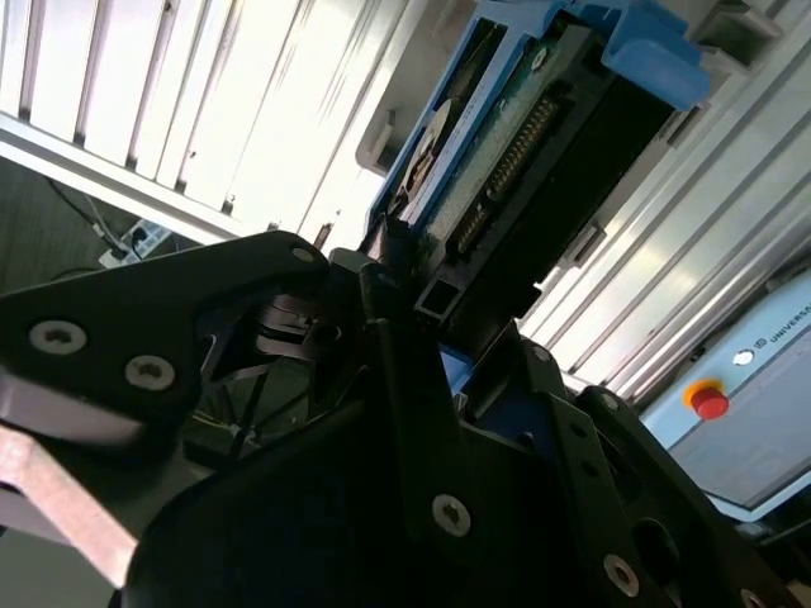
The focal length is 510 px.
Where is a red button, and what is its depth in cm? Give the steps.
Location: (710, 402)
Edge pixels: (697, 415), (720, 392)
Apparent size = √((720 - 697)² + (415 - 392)²) = 33 px
Physical size ≈ 2.8 cm
Distance from the camera = focal length · physical size / apparent size = 510 · 2.8 / 33 = 43.3 cm
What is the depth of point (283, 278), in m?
0.10
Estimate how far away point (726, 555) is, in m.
0.09
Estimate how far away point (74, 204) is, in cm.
129.3
